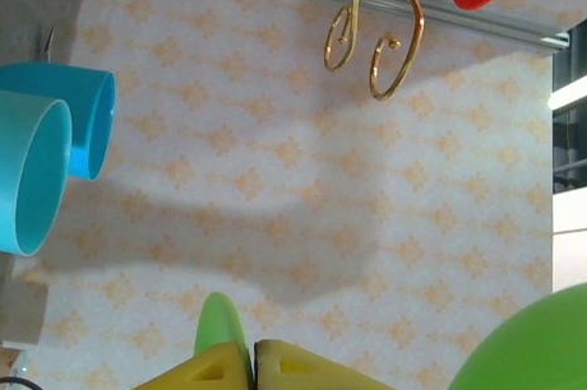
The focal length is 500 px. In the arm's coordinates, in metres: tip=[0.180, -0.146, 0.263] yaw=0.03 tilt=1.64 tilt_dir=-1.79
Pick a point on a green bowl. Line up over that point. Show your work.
Green bowl: pixel (582, 385)
Spot straight below the gripper: (263, 366)
Gap right in the image ≈ -0.009 m, ignoring height (the point only appears right of the landing spot because of the viewpoint)
Gap up in the image ≈ -0.011 m
Image right, in the arm's axes = (cos(yaw), sin(yaw)) = (cos(0.03), sin(0.03)) = (1.000, 0.030)
Image up, in the arm's axes = (-sin(yaw), cos(yaw)) = (-0.030, 1.000)
Move = gap right × image right + gap up × image up = -0.009 × (1.000, 0.030) + (-0.011) × (-0.030, 1.000) = (-0.009, -0.011) m
New position = tip + move = (0.180, -0.146) + (-0.009, -0.011) = (0.171, -0.157) m
Distance to move = √((-0.009)² + (-0.011)²) = 0.014 m
Lined up before the move (within 0.02 m)? 0.014 < 0.02, so yes
